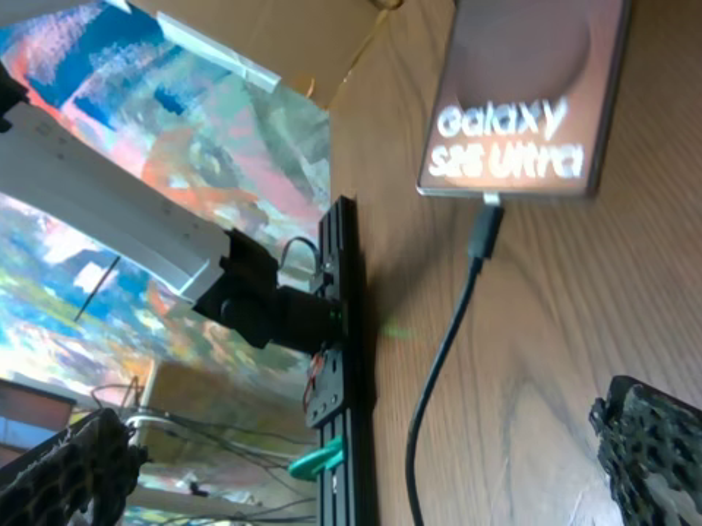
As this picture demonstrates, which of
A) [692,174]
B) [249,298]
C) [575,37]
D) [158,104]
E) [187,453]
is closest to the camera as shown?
[575,37]

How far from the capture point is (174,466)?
7.560 ft

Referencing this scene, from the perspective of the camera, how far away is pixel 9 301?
1386mm

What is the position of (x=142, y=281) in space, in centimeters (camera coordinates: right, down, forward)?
(-59.1, 5.2, 133.7)

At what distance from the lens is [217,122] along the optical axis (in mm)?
979

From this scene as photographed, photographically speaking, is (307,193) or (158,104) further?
(307,193)

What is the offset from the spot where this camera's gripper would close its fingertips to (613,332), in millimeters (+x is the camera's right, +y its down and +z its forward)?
(145, 4, 166)

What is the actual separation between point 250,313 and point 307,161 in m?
0.67

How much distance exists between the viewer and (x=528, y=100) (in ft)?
0.62

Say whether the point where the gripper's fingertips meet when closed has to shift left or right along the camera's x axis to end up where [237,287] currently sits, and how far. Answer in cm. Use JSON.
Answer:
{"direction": "left", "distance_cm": 9.9}

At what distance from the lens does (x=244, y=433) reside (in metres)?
1.95

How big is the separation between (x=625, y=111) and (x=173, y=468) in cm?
253.0

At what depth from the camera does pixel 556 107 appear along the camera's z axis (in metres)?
0.18

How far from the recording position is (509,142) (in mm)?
187

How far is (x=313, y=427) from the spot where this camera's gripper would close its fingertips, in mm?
397

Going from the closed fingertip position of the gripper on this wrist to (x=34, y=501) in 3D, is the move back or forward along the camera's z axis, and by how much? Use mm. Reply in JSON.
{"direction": "back", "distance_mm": 26}

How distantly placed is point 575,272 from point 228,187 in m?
0.93

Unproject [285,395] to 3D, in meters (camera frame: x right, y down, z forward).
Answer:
(-0.245, 0.497, 1.782)

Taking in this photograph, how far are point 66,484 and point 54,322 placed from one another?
164.3cm

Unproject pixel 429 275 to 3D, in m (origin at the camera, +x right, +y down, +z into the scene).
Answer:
(0.071, 0.011, 0.434)

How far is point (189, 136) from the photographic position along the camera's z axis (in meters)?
1.00

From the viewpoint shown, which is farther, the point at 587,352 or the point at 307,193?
the point at 307,193

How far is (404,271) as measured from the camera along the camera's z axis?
474mm

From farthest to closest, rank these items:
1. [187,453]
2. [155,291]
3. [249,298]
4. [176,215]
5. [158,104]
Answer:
[187,453]
[155,291]
[158,104]
[249,298]
[176,215]

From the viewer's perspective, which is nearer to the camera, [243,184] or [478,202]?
[478,202]

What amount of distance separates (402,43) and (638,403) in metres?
0.71

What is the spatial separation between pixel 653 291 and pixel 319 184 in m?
0.90
